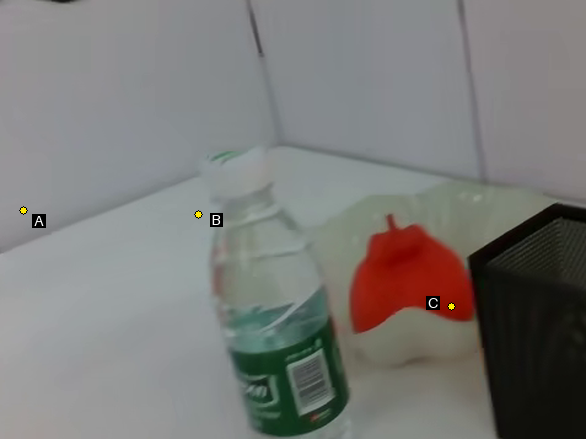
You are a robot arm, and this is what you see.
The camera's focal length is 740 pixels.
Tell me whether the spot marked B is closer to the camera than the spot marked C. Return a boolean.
False

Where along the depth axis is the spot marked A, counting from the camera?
Close to 36.7 inches.

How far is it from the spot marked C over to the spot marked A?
Close to 24.7 inches.

